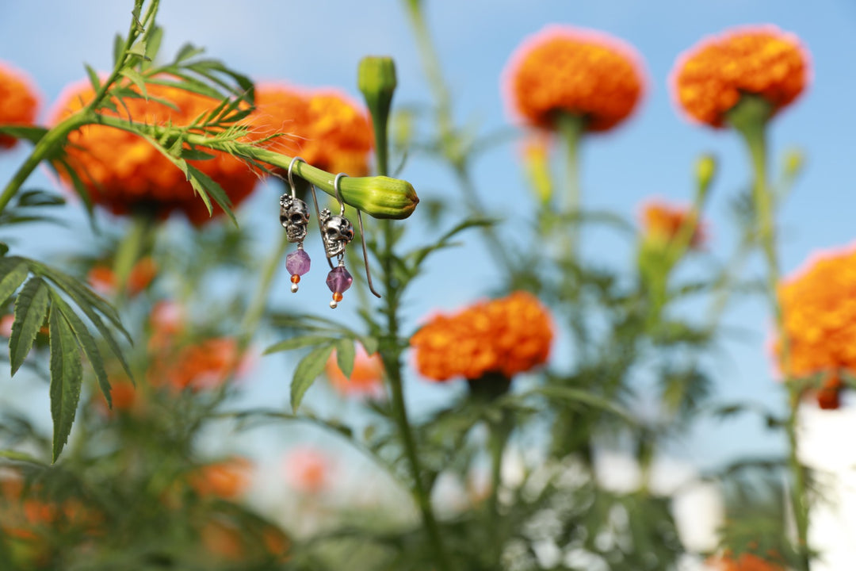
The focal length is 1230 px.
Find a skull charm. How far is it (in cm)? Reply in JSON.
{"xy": [335, 233], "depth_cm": 34.6}
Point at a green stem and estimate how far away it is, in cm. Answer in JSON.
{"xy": [352, 186], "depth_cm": 32.3}
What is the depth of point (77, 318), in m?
0.377
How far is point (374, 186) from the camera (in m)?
0.318
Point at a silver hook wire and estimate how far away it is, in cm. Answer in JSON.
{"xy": [361, 229], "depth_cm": 34.1}
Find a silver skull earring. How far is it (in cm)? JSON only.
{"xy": [295, 228], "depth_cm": 35.1}
